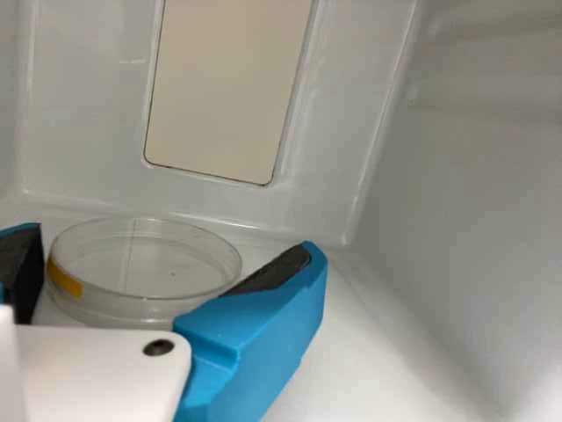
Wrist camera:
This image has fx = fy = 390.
**Give the depth of pixel (421, 110) relative to the camera. (in cm) Leave out the unit.**
26.9

**Please report the distance between the lens and pixel (550, 302). (in cm) Leave out the unit.**
16.4

**Pixel (416, 246) or pixel (512, 362), which one's closer?**
pixel (512, 362)

**Tell me the distance from the camera to pixel (85, 80). (in cm) Leave out the unit.**
26.3

**Please report the distance between the lens and pixel (51, 45). (in cm) Leave out the unit.**
25.4

